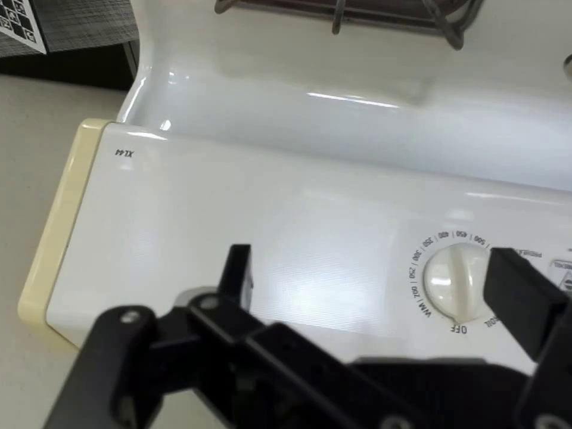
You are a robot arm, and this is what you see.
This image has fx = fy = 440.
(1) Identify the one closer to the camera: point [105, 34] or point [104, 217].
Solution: Point [104, 217]
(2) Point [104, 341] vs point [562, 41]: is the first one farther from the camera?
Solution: No
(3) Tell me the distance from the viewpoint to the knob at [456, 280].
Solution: About 292mm
